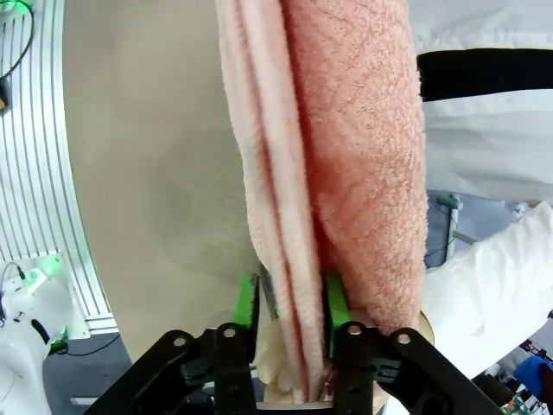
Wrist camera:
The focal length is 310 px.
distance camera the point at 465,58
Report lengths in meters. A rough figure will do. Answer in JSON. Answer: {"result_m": 0.36}
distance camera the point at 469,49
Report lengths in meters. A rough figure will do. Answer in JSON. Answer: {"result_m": 0.35}
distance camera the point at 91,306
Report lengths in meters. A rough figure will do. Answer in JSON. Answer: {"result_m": 0.66}
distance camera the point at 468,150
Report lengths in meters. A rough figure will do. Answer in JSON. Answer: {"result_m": 0.43}
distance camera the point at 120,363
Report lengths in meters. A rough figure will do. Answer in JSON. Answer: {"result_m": 1.55}
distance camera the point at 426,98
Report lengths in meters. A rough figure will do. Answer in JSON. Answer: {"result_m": 0.46}
